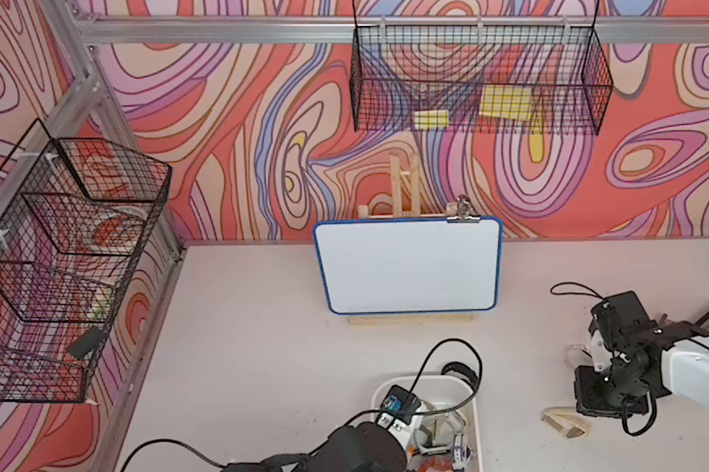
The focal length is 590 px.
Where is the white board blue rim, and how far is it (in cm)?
(387, 264), 98.5 cm
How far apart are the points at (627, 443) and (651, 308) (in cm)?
29.3
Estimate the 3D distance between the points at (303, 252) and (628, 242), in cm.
68.7
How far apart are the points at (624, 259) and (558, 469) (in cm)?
51.2
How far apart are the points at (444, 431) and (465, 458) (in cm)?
7.0
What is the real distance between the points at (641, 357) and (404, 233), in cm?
41.7
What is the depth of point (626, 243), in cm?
124.7
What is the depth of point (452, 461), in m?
0.876
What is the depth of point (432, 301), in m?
1.043
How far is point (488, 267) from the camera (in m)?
0.989
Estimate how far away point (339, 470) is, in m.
0.490
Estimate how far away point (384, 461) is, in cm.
50.5
